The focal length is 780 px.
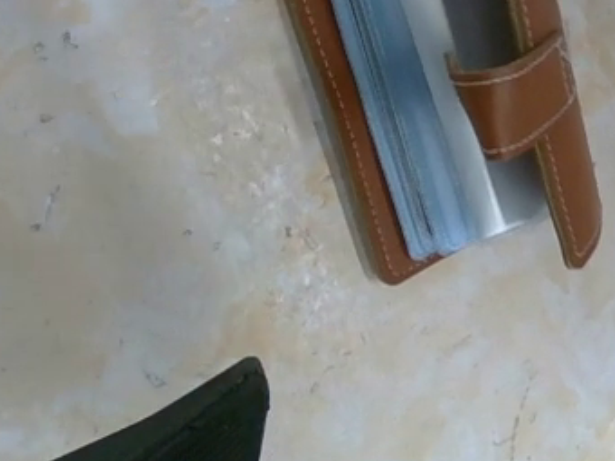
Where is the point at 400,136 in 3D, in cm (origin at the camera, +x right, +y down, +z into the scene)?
(2.8, -2.7, 23.0)

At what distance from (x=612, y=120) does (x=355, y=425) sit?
0.480ft

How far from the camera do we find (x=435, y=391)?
0.851 feet

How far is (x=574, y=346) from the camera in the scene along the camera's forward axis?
0.284m

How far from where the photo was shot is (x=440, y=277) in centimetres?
25.5

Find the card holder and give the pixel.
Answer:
(445,73)

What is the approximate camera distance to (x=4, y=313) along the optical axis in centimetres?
20.4

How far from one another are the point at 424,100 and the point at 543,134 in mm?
42

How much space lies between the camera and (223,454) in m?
0.123

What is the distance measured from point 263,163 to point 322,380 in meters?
0.068

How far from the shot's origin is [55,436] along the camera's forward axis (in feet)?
0.694

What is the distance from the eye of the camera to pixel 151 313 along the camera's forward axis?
0.715ft

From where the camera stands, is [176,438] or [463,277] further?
[463,277]

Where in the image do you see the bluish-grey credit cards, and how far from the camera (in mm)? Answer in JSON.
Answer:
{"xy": [409, 109], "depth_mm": 227}

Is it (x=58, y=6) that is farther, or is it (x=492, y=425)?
(x=492, y=425)

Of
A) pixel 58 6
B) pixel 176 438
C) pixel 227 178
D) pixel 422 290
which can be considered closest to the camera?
pixel 176 438

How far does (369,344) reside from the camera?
24.7 centimetres

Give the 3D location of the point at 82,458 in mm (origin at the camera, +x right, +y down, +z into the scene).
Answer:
(-27, 28, 103)

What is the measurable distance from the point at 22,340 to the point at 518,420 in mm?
166
